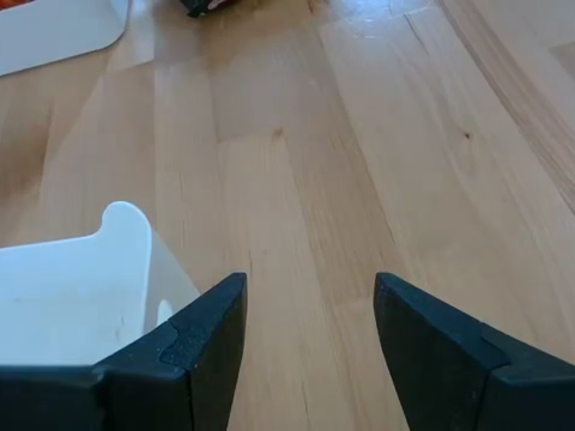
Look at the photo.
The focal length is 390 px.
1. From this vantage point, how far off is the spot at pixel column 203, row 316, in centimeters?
7.6cm from the camera.
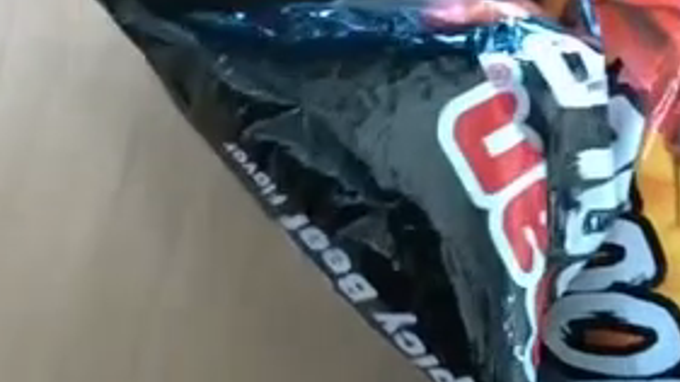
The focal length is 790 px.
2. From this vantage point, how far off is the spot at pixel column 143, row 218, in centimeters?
11.0cm from the camera.
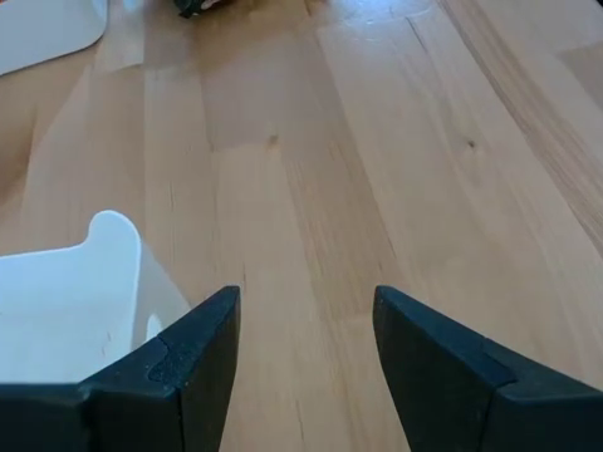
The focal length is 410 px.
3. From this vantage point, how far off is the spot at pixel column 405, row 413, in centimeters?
8.8cm from the camera.
